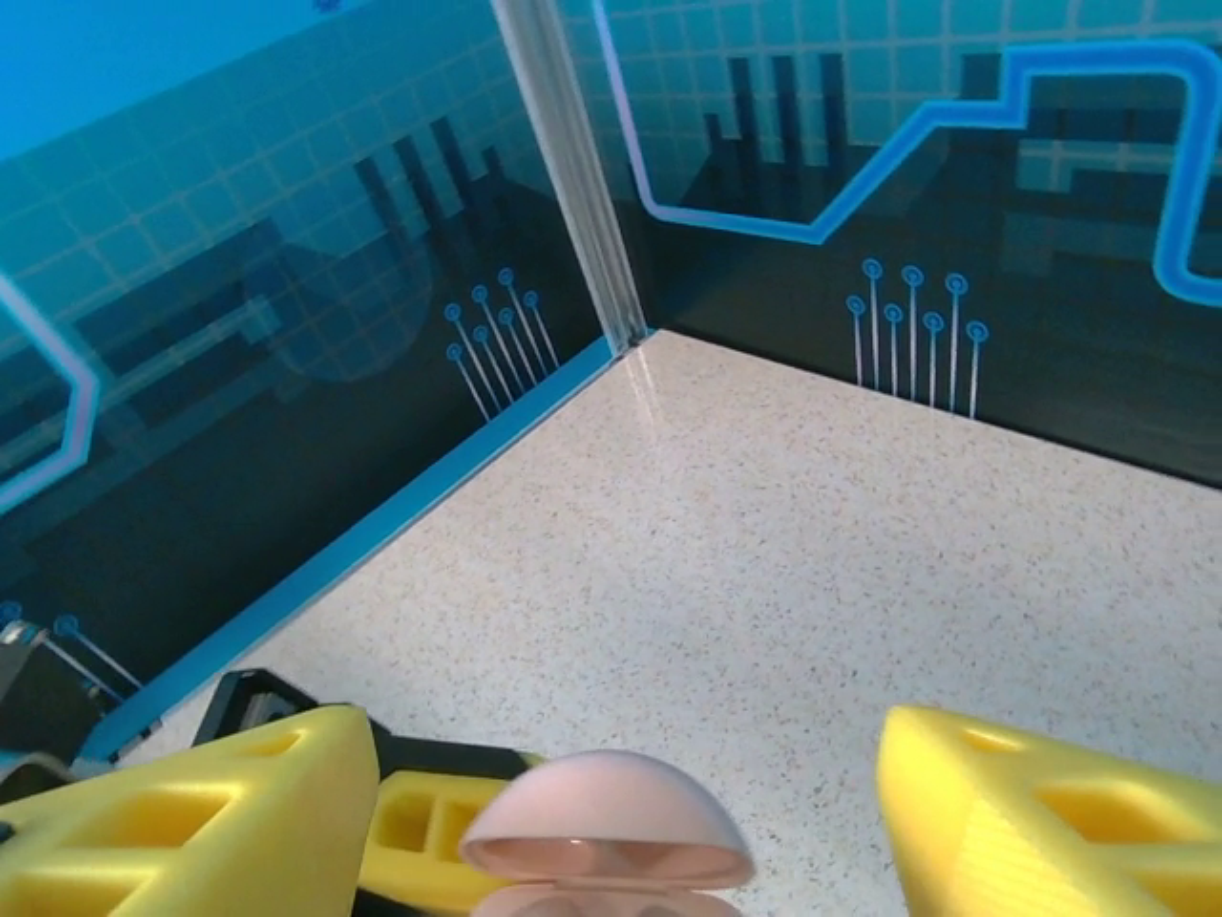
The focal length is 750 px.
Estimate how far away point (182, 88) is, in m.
0.56
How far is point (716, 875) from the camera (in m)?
0.12
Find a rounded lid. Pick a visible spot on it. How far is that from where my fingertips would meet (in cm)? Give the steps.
Where the fingertips would meet: at (624, 744), depth: about 9.3 cm
Rounded lid: at (592, 820), depth: about 11.3 cm
Ahead = object depth - fingertip depth = 11.3 - 9.3 = 2.0 cm
Right of the fingertips: about -0.5 cm
Down from the fingertips: about 1.9 cm
Straight-line distance = sqrt(ahead^2 + right^2 + down^2) = sqrt(2.0^2 + (-0.5)^2 + 1.9^2) = 2.8 cm
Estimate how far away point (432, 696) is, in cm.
58.0
